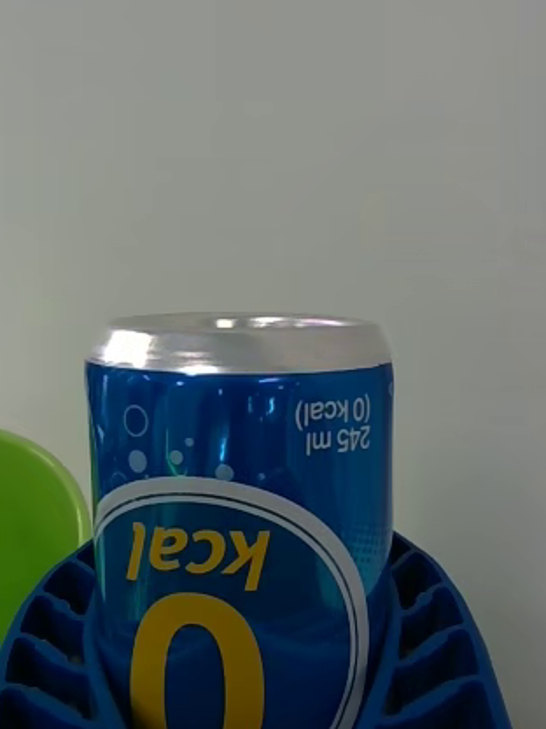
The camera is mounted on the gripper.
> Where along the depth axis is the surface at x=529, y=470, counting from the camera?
26.6 centimetres
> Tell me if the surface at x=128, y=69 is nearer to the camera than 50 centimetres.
yes
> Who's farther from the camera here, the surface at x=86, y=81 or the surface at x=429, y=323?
the surface at x=86, y=81
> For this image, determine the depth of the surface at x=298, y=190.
27.5 centimetres
